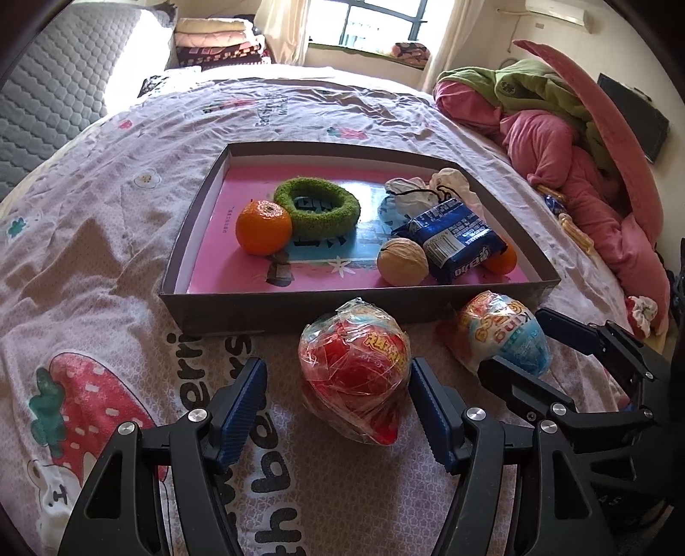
Let me know whether the red foil-wrapped toy egg exceeds 2 cm in width.

Yes

If you measured from the camera, would the red foil-wrapped toy egg or the blue snack pack @ 455,240 be closer?

The red foil-wrapped toy egg

Let me know the depth of the orange @ 262,224. No need to be exact.

Approx. 16 cm

